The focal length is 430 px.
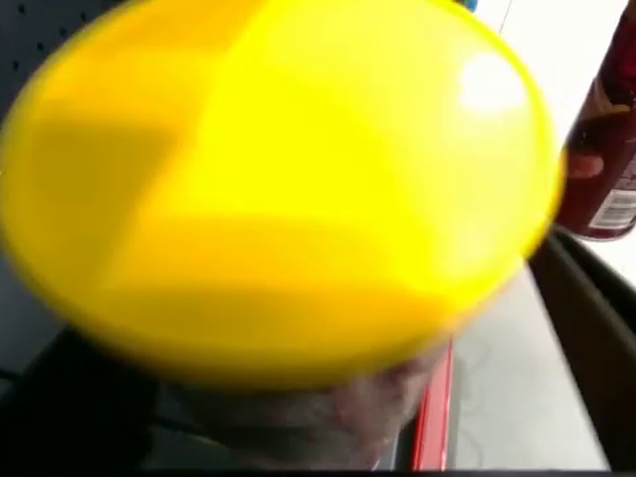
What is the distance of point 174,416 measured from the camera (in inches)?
9.03

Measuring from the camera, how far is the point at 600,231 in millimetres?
313

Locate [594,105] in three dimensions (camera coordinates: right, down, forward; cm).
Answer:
(17.4, -8.4, 27.1)

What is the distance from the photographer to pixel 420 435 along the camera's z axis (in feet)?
0.742

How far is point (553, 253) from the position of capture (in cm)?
10.6

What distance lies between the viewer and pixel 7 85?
30.2cm

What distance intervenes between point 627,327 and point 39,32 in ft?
1.278

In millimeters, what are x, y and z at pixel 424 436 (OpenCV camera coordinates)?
(56, 104, 226)

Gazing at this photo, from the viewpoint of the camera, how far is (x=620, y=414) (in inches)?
3.27

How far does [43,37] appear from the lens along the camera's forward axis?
32.5cm

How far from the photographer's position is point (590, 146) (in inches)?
11.17

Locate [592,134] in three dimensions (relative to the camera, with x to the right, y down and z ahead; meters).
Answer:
(0.178, -0.067, 0.279)

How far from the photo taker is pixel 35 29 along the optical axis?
31.7 centimetres
